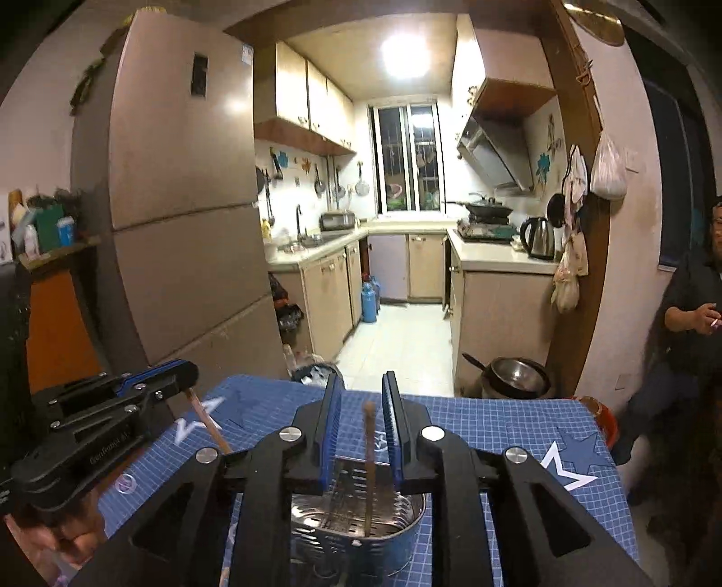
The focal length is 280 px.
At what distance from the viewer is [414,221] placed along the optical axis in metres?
2.826

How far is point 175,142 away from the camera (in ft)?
1.736

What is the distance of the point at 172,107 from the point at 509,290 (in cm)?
146.0

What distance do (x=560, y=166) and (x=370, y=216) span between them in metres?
2.283

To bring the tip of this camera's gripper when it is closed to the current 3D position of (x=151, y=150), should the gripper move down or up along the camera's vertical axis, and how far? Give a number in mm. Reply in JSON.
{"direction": "up", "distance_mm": 433}

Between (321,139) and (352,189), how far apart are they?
0.971 meters

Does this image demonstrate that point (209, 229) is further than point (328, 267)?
No

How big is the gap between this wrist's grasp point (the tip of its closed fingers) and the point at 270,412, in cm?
41.6

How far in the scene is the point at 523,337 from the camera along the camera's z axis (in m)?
1.227

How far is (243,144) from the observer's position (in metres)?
0.786

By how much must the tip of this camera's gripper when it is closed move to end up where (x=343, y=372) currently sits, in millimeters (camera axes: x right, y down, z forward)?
(-112, 401, 1721)

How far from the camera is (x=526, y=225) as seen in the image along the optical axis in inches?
45.71

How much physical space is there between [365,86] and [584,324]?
110.56 inches

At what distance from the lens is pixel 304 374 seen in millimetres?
1450

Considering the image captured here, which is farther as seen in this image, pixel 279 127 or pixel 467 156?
pixel 467 156

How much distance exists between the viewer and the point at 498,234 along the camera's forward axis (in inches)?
61.49

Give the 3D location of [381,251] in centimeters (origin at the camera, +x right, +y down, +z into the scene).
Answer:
(21.9, -55.7, 274.1)

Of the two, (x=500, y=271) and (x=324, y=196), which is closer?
(x=500, y=271)

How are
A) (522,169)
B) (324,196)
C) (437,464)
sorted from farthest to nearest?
(324,196) > (522,169) > (437,464)

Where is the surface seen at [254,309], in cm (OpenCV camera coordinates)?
(-37.6, 0.5, 94.6)

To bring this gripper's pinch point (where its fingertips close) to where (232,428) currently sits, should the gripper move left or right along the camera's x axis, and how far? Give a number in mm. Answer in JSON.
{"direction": "left", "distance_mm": 231}

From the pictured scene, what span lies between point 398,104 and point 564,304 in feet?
9.382

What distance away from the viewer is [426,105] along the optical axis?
249.5 centimetres

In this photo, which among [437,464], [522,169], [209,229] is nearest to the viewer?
[437,464]

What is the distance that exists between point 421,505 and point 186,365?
0.195m

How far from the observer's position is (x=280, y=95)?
1277 millimetres

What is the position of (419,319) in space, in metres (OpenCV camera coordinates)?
(0.556, 0.107, 2.565)
